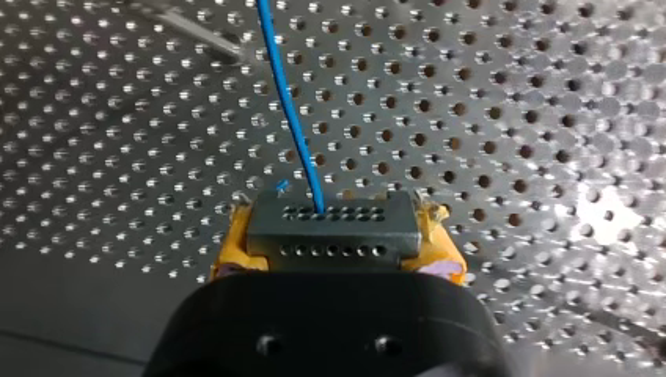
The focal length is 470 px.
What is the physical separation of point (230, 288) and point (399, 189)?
21.5cm

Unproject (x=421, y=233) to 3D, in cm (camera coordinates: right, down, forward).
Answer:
(2.4, 1.0, 12.4)

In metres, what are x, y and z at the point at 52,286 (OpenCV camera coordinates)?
(-0.201, 0.067, 0.341)

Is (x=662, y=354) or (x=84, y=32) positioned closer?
(x=662, y=354)

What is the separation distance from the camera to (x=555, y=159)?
0.896ft

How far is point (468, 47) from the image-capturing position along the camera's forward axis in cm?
27.2

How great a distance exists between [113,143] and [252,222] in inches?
9.33

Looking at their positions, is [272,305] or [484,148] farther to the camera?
[484,148]

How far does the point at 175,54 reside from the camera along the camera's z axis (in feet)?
0.995

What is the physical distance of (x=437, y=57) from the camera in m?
0.276

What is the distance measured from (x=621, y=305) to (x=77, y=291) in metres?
0.355

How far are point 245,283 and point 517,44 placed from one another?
0.241 meters

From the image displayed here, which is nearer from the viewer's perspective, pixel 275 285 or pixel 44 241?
pixel 275 285

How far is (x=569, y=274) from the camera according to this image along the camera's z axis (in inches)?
10.90

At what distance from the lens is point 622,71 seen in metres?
0.260

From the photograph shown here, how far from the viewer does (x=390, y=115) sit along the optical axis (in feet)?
0.933

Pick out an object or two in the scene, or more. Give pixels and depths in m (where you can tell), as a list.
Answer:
- grey connector [330, 234]: 0.115 m
- blue cable [289, 110]

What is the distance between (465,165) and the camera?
0.281m
